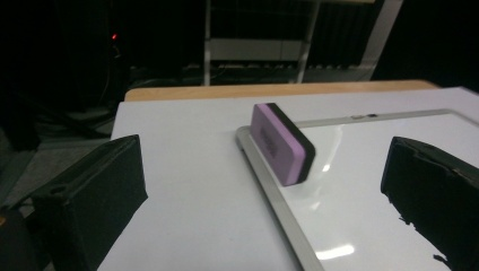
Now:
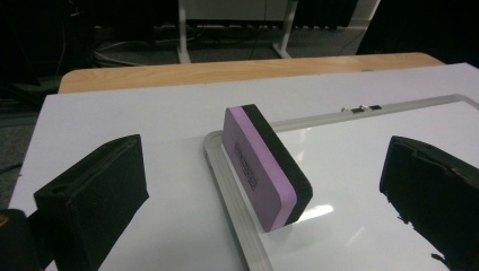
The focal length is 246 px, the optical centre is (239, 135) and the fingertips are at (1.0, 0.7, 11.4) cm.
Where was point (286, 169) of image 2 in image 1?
[297, 137]
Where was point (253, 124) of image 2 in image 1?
[274, 113]
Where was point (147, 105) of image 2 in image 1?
[191, 110]
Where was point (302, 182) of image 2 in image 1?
[308, 145]
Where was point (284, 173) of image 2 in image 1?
[295, 139]
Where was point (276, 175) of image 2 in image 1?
[290, 140]
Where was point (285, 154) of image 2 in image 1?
[296, 129]
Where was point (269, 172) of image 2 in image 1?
[285, 138]
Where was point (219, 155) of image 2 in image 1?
[248, 141]
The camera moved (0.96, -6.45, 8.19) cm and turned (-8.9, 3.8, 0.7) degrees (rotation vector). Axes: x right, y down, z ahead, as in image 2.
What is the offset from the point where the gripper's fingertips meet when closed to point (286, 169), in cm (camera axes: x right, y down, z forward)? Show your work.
Same point in image 1: (297, 137)
Lens distortion: small
With the camera's turn undone = (297, 137) rotated by (8.9, -3.8, -0.7) degrees = (280, 98)
Shift in y = 98 - 169 = -71 px
Pixels from centre = 98 - 135 = -37 px
Depth = (focal length * move down - pixels from centre * move ahead) / shift = (246 * (-6.45) - (-37) * 8.19) / (-71) = (-1586.7 - (-303.03)) / (-71) = -1283.67 / (-71) = 18.1 cm
Right of the camera = (x - centre x) * depth / focal length = (286 - 239) * 18.1 / 246 = 3.5 cm
Down from the camera = (y - centre y) * depth / focal length = (169 - 135) * 18.1 / 246 = 2.5 cm
From the fingertips = (right, down, depth) - fingertips = (3.5, 2.5, 18.1) - (1.0, 0.7, 11.4) = (2.5, 1.8, 6.7) cm
Is that point where the fingertips would close? no
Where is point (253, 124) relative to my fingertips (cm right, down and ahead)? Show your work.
Same point in image 1: (274, 113)
Lens distortion: small
With the camera's turn undone = (274, 113) rotated by (8.9, -3.8, -0.7) degrees = (258, 74)
Shift in y = 74 - 124 = -50 px
Pixels from centre = 74 - 135 = -61 px
Depth = (focal length * move down - pixels from centre * move ahead) / shift = (246 * (-6.45) - (-61) * 8.19) / (-50) = (-1586.7 - (-499.59)) / (-50) = -1087.11 / (-50) = 21.7 cm
Right of the camera = (x - centre x) * depth / focal length = (253 - 239) * 21.7 / 246 = 1.2 cm
Down from the camera = (y - centre y) * depth / focal length = (124 - 135) * 21.7 / 246 = -1.0 cm
From the fingertips = (right, down, depth) - fingertips = (1.2, -1.0, 21.7) - (1.0, 0.7, 11.4) = (0.2, -1.7, 10.3) cm
Is that point where the fingertips would close? no
